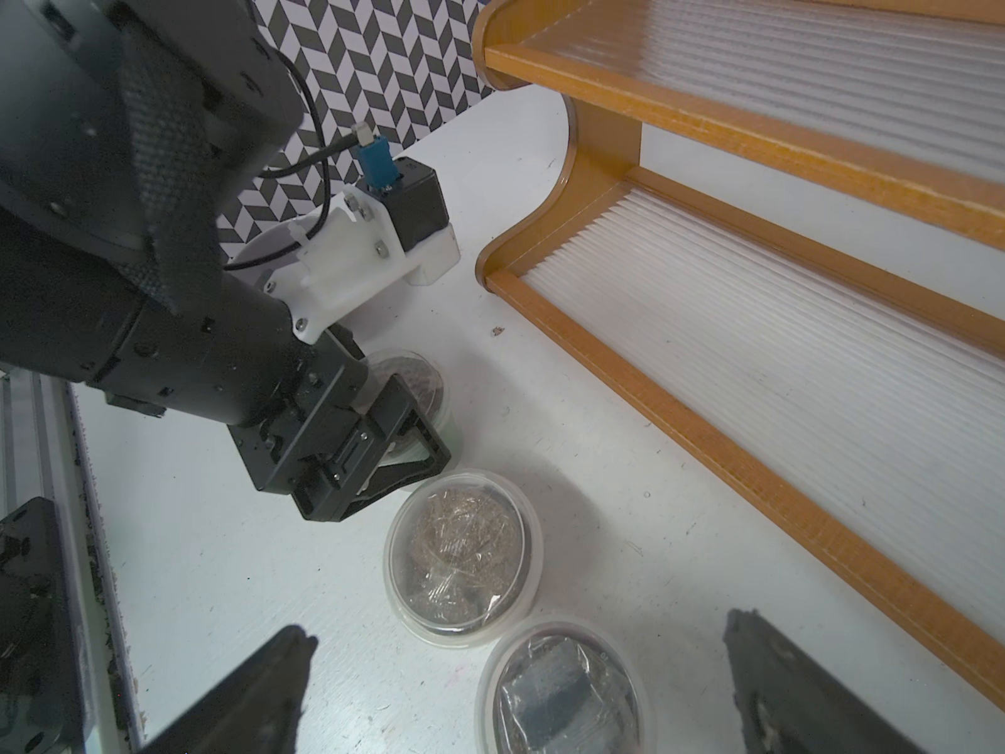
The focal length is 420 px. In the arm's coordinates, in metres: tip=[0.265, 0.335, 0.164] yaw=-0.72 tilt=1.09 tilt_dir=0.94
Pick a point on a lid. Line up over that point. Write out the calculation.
Lid: at (464, 540)
Going straight down, the gripper lands at: (536, 674)
Error right in the picture: about -0.031 m
Error up in the picture: about 0.051 m
Picture right, in the arm's axes = (cos(yaw), sin(yaw)) = (cos(-0.72), sin(-0.72)) = (0.752, -0.659)
Picture up, in the arm's axes = (-sin(yaw), cos(yaw)) = (0.659, 0.752)
Move = error right * picture right + error up * picture up = -0.031 * (0.752, -0.659) + 0.051 * (0.659, 0.752) = (0.010, 0.059) m
Target = tip + move = (0.265, 0.335) + (0.010, 0.059) = (0.275, 0.394) m
Distance to move = sqrt(0.010^2 + 0.059^2) = 0.060 m
Lined up before moving (within 0.02 m)? 0.060 >= 0.02, so no
